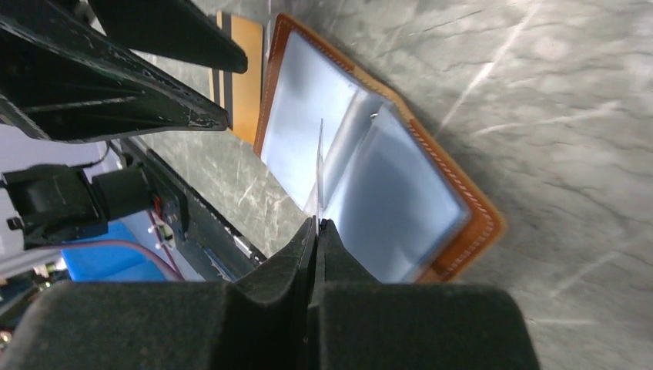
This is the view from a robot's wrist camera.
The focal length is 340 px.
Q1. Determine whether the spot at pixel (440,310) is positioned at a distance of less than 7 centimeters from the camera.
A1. yes

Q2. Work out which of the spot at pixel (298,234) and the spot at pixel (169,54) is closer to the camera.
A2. the spot at pixel (298,234)

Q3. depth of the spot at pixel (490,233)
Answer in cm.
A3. approximately 12.0 centimeters

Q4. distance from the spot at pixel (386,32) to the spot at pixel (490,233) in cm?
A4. approximately 9.6 centimeters

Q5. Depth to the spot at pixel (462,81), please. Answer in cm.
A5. approximately 13.2 centimeters

